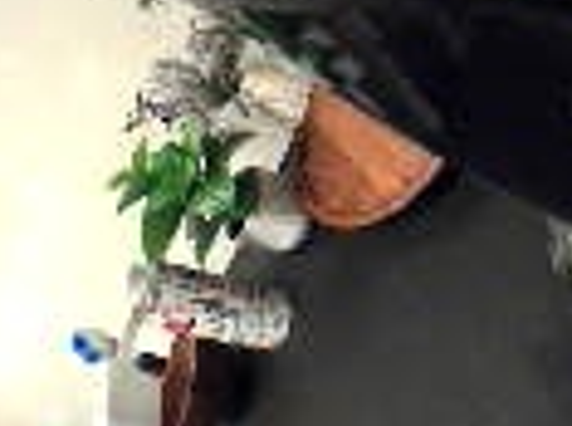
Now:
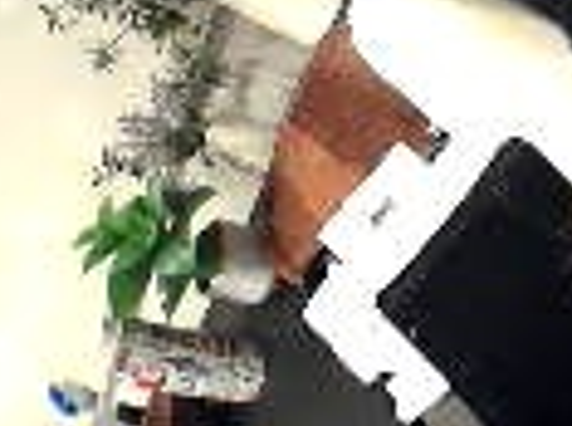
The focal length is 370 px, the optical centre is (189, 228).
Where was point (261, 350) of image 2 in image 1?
[290, 296]
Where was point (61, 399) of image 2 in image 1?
[83, 346]
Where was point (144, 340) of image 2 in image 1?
[175, 281]
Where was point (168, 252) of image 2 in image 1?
[205, 192]
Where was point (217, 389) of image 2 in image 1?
[245, 333]
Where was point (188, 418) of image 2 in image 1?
[212, 364]
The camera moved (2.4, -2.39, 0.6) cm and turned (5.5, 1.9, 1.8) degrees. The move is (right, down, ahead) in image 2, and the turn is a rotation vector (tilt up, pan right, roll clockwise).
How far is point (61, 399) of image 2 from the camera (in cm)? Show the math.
Match in image 1: (83, 346)
Lens distortion: too large to triangulate
Estimated depth ~ 59.1 cm
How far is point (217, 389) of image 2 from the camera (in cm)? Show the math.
Match in image 1: (245, 333)
Lens distortion: too large to triangulate
Estimated depth ~ 40.9 cm
